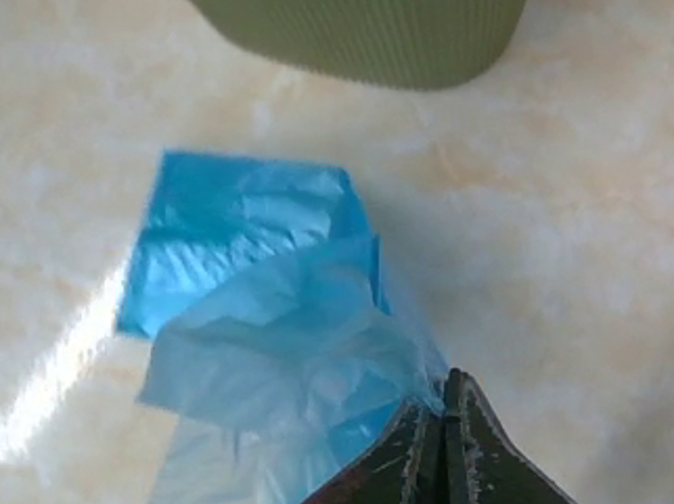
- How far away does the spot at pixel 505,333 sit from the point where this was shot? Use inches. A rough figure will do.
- 17 in
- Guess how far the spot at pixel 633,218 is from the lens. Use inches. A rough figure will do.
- 17 in
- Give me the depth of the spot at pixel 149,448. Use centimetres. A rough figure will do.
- 46 cm
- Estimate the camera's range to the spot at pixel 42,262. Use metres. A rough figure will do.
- 0.50 m
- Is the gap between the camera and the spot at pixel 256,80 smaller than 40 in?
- Yes
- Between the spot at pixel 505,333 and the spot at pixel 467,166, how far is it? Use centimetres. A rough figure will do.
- 10 cm
